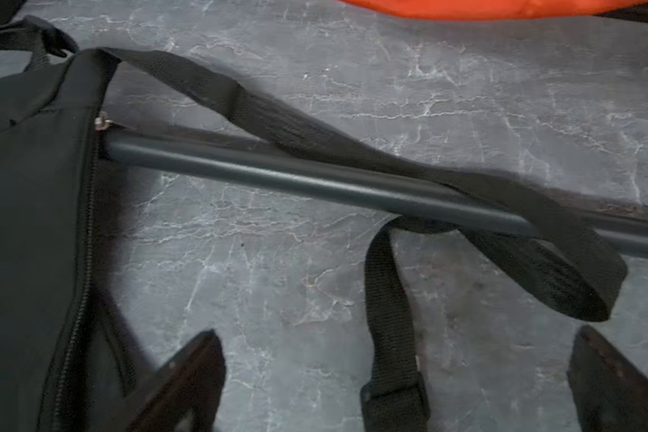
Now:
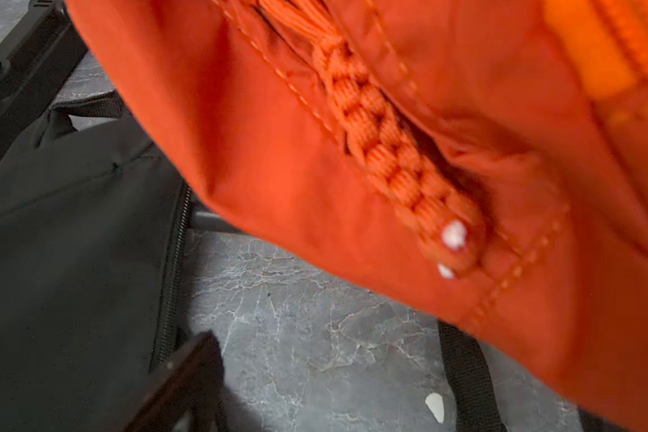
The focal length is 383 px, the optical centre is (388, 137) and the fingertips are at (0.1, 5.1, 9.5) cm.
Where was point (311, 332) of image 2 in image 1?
[285, 285]
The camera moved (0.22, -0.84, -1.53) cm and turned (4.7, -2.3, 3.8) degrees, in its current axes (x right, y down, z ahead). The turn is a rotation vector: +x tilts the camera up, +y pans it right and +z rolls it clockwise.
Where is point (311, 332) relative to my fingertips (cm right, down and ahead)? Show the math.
Match in image 1: (285, 285)
Lens distortion: small
Corrected for the turn = (285, 285) rotated by (-4.7, 2.3, -3.8) degrees = (309, 327)
Disparity in y = 327 - 332 = -5 px, too small to triangulate
Depth ≈ 22.1 cm
Right of the camera ≈ -4.5 cm
Down from the camera ≈ 10.5 cm
From the fingertips = (right, down, depth) - fingertips = (-4.5, 10.5, 22.1) - (0.1, 5.1, 9.5) = (-4.6, 5.4, 12.6) cm
Would closing now pinch that exact spot? no
